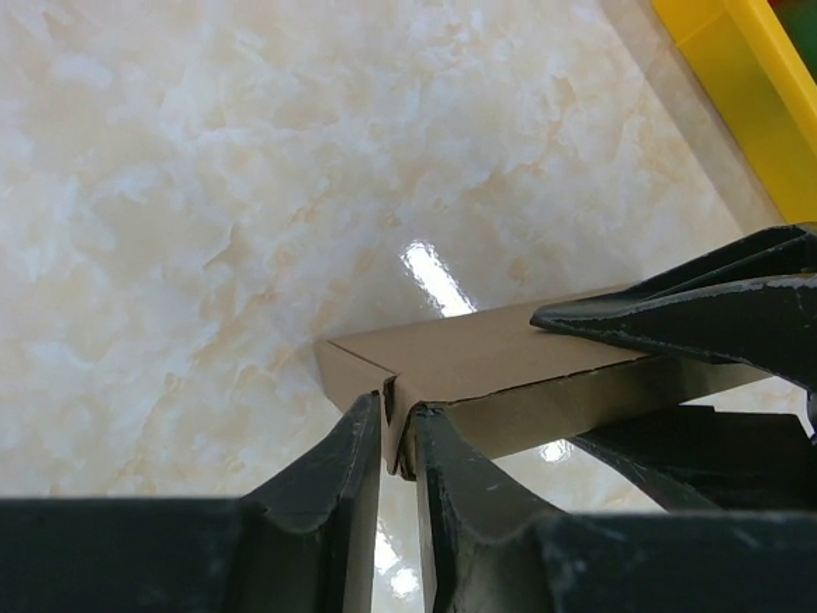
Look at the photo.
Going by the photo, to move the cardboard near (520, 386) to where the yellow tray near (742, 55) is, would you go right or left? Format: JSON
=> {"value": "right"}
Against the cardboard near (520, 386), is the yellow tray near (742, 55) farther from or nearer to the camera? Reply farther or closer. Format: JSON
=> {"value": "farther"}
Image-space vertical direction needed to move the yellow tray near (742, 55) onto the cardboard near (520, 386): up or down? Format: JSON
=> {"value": "down"}
